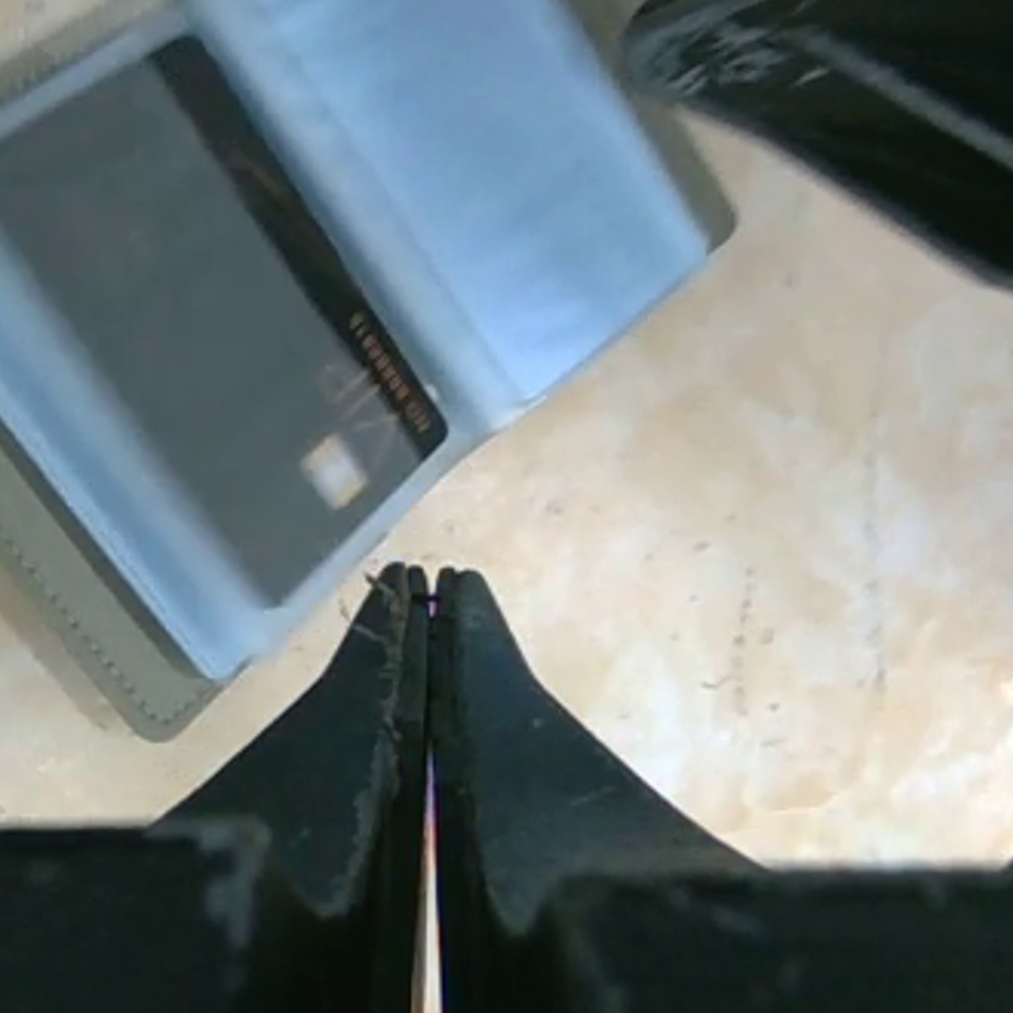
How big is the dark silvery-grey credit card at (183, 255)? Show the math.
Physical size ≈ 8.4 cm
Endpoints: (71, 96), (364, 513)
Size in pixels = √((364 - 71)² + (513 - 96)²) = 510 px
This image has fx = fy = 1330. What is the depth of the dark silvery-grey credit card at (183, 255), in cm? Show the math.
Distance = focal length · physical size / size in pixels = 1330 · 8.4 / 510 = 21.9 cm
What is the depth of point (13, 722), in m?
0.23
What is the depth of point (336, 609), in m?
0.25
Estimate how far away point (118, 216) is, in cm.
21.0
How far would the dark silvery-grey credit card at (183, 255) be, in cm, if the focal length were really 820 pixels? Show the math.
Distance = focal length · physical size / size in pixels = 820 · 8.4 / 510 = 13.5 cm
